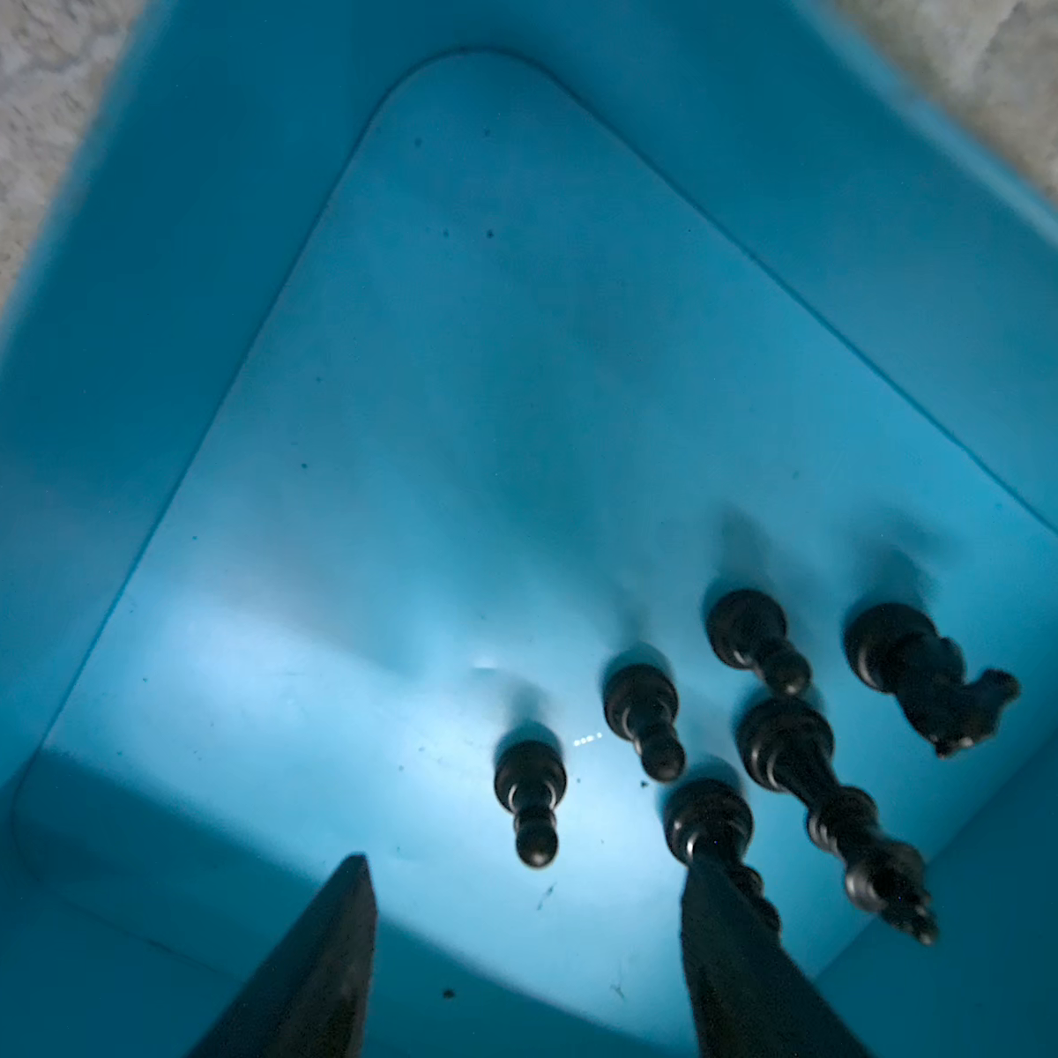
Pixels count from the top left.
### In the real world, how wide is the black pawn seen at x=640, y=696? Answer in inches. Format: JSON
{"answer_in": 0.5}

### If you stretched a string from the black pawn seen at x=640, y=696 straight to the blue tray seen at x=523, y=321, how long would it be? Answer in inches. Format: JSON
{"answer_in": 2.8}

### what length is the black pawn seen at x=640, y=696
Answer in inches. Format: JSON
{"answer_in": 0.9}

### Find the depth of the black pawn seen at x=640, y=696. Answer in inches. Format: JSON
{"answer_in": 4.7}

